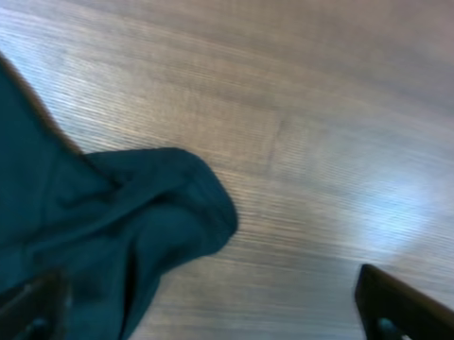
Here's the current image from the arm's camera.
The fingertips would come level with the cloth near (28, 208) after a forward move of 3.8in.
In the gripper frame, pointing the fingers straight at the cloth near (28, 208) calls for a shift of 4.8in left and 1.4in down.
